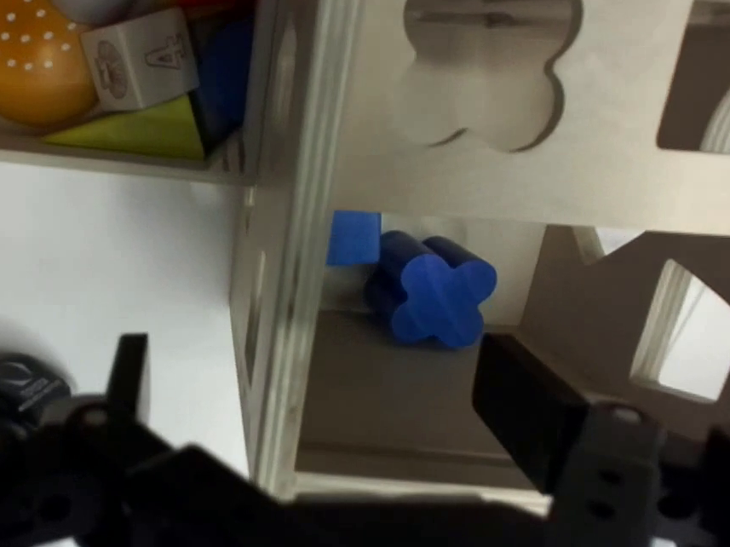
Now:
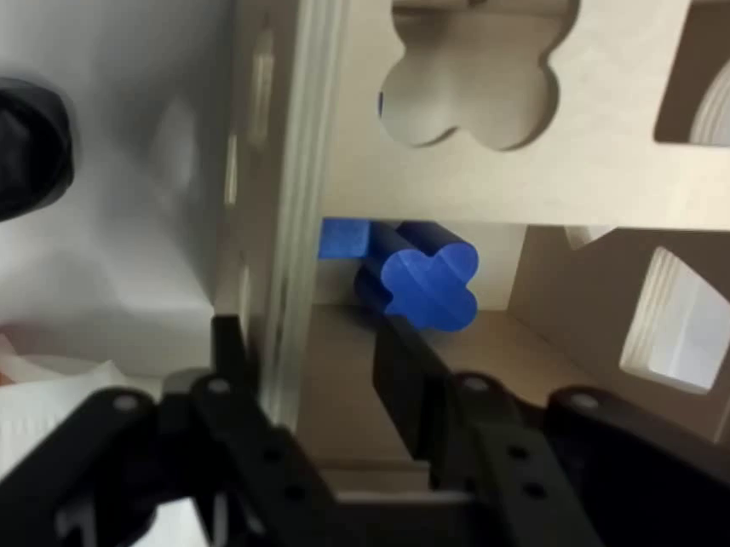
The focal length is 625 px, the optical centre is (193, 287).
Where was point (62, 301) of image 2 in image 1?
hidden
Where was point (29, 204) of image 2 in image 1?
hidden
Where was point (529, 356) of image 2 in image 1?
out of view
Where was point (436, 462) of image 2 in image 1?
on the gripper
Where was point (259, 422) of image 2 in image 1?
on the gripper
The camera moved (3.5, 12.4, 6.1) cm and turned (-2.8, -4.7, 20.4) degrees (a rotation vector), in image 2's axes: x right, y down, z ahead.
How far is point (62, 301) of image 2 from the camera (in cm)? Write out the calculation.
Same point in image 1: hidden, so can't triangulate
Depth ~ 28.1 cm
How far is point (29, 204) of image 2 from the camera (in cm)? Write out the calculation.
Same point in image 1: hidden, so can't triangulate
Depth ~ 22.1 cm
